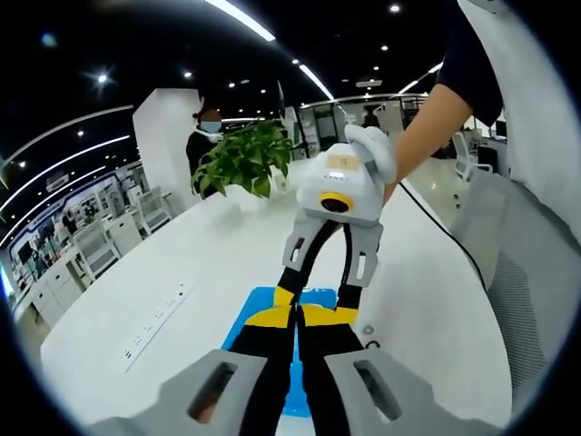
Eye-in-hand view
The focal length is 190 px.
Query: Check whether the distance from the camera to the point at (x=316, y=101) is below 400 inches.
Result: yes
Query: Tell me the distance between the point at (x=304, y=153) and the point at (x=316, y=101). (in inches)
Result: Approximately 159.4 inches.
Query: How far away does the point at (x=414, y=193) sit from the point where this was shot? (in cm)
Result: That's 56.9 centimeters.
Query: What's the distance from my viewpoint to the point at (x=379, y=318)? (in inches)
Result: 8.8 inches.
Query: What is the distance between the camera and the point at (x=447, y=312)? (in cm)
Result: Maybe 18.4 centimeters.
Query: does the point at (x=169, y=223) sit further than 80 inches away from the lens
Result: no
